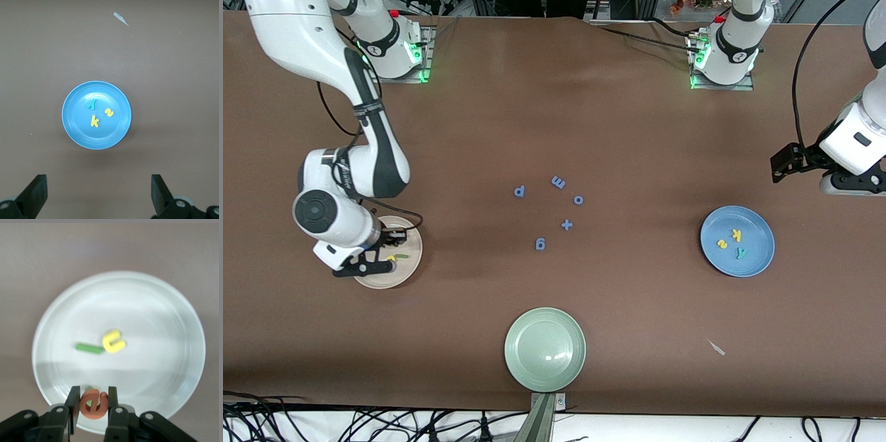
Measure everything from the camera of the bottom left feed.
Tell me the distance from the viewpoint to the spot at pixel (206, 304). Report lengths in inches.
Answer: 8.6
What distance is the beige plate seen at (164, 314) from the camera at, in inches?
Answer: 8.1
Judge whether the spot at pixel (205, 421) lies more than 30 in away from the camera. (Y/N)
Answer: N
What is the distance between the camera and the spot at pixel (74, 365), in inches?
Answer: 8.6
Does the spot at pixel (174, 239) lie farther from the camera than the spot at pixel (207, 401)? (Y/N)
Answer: N
